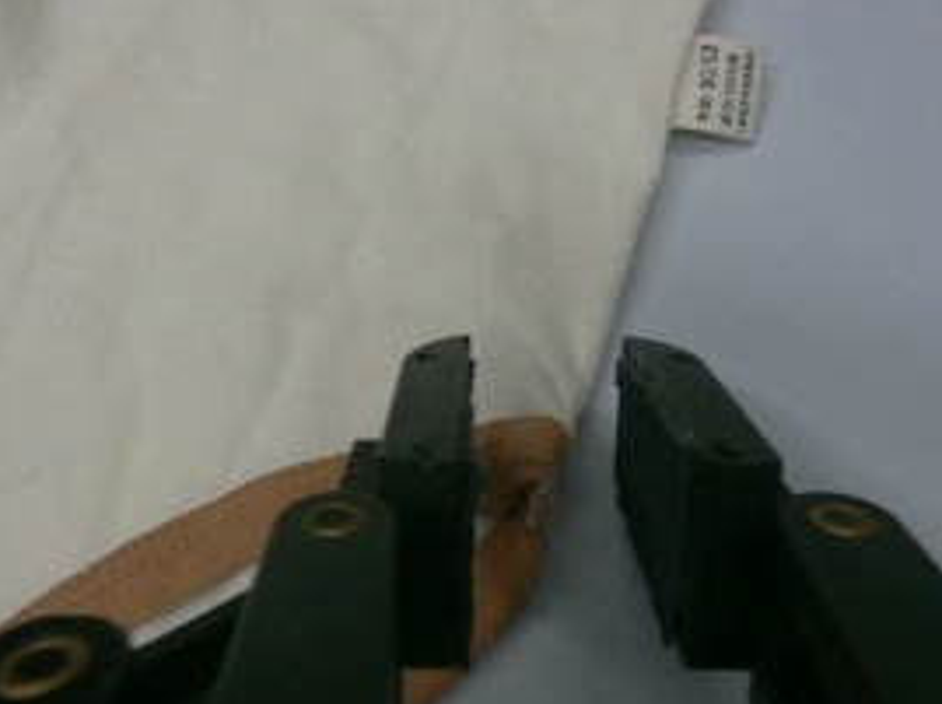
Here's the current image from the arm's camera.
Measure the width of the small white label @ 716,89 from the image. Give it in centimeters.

About 1.5 centimeters.

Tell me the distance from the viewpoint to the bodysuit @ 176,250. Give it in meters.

Approximately 0.143 meters.

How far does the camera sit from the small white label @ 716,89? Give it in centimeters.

It's 13.9 centimeters away.

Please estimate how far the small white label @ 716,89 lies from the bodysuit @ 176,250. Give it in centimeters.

10.5 centimeters

